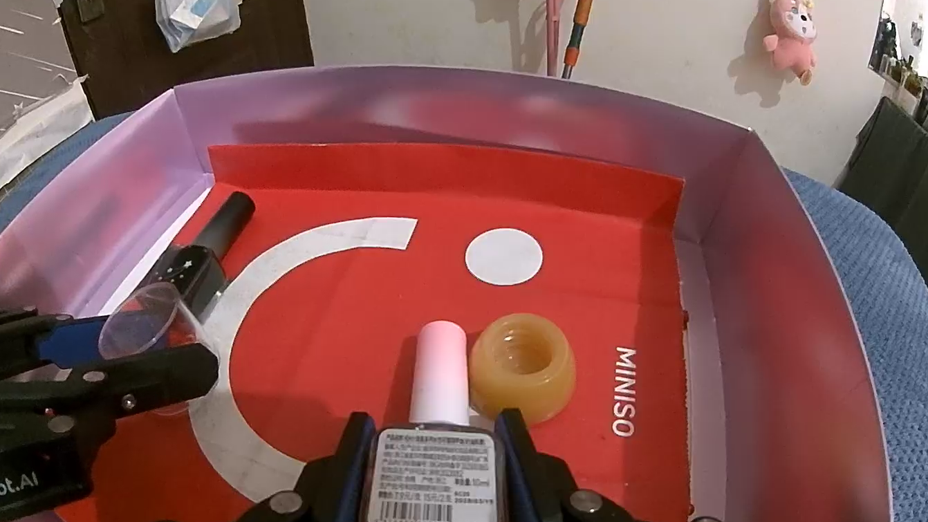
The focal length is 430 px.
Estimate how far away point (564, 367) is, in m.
0.123
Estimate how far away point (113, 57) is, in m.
0.540
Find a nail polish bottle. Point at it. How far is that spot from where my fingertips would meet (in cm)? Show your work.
Where the fingertips would meet: pixel (436, 432), depth ≈ 12.9 cm
Nail polish bottle: pixel (435, 486), depth ≈ 9.3 cm
Forward = object depth - fingertip depth = 9.3 - 12.9 = -3.6 cm
Right of the fingertips ≈ 0.0 cm
Down from the fingertips ≈ 0.3 cm
Total distance = √(forward² + right² + down²) = √((-3.6)² + 0.0² + 0.3²) = 3.6 cm
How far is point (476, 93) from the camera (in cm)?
16.3
